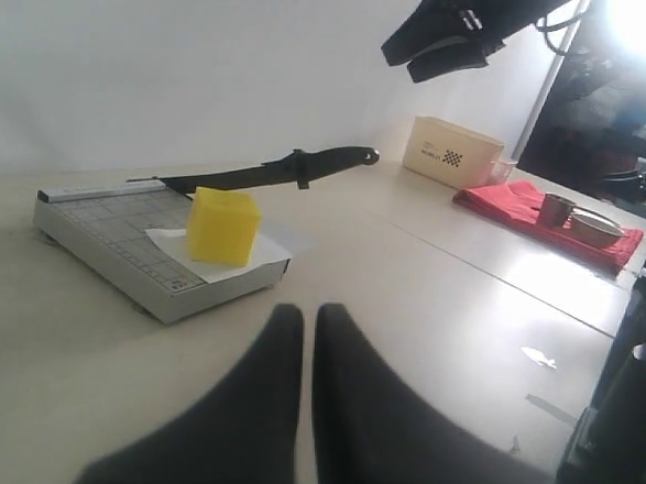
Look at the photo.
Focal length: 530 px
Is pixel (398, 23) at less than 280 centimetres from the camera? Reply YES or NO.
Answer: YES
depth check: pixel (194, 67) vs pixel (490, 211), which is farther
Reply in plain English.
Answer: Of pixel (194, 67) and pixel (490, 211), the more remote from the camera is pixel (490, 211).
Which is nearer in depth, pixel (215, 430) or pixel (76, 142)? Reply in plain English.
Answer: Out of pixel (215, 430) and pixel (76, 142), closest to the camera is pixel (215, 430).
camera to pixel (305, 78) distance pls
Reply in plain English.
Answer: The distance from the camera to pixel (305, 78) is 108.8 centimetres.
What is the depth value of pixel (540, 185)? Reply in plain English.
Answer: Pixel (540, 185) sits 205.8 centimetres from the camera.
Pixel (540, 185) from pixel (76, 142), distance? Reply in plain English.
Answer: The estimated distance from pixel (76, 142) to pixel (540, 185) is 177.1 centimetres.
